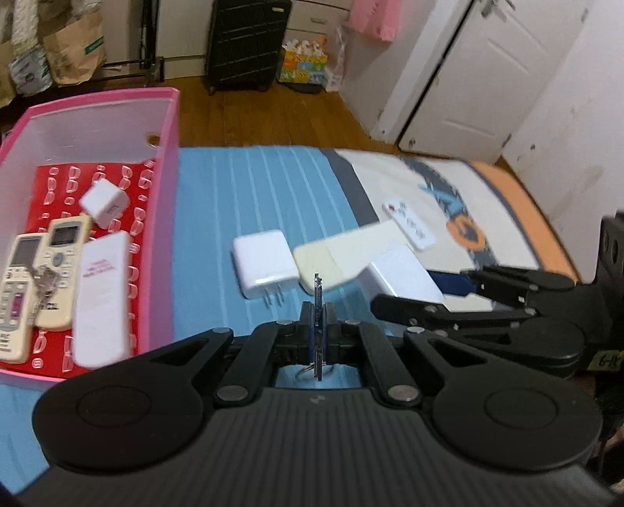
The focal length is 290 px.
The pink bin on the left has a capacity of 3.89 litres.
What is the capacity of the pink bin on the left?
The pink bin has a capacity of 3.89 litres.

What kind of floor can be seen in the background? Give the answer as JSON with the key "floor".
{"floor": "brown wood-look floor"}

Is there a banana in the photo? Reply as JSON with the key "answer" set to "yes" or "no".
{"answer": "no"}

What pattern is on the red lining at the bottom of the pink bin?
The red lining has a repeated pattern of white glasses-like outlines.

How far is it from the adapter at (405, 275) over to the long cream box at (343, 254)? Use cm. Round it. Return JSON.
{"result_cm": 10}

depth of the white flat pack at (103, 296)
Use cm. Round it. Return JSON.
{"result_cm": 18}

